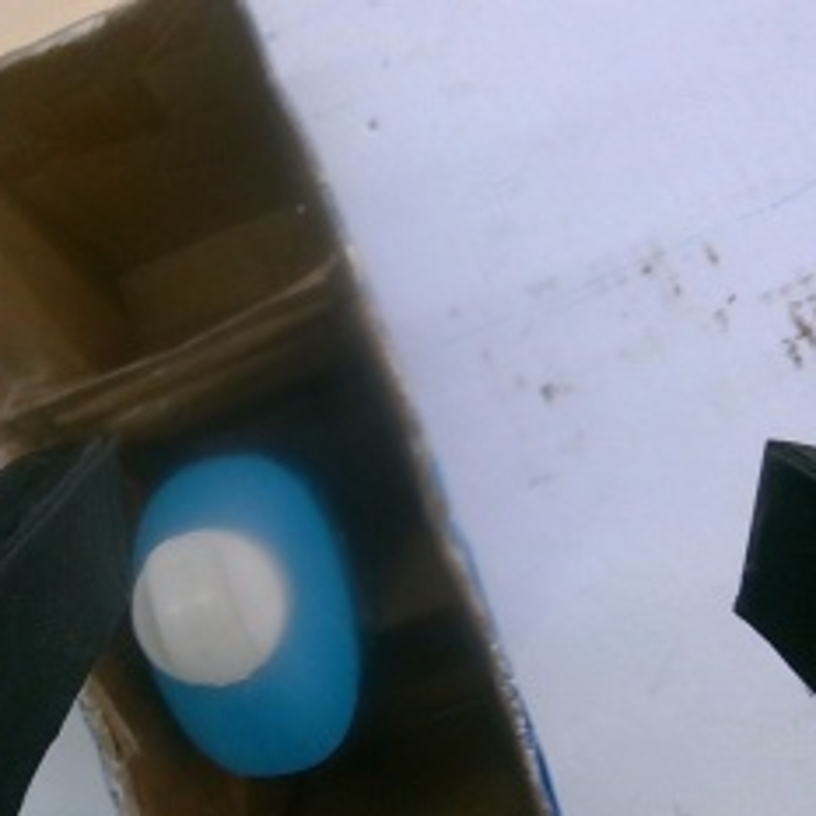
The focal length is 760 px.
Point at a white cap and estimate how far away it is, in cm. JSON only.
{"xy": [211, 604], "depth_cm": 15.6}
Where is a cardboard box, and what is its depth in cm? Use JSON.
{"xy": [148, 288], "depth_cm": 36.0}
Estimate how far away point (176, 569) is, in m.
0.156
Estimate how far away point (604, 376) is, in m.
0.357
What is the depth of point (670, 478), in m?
0.351
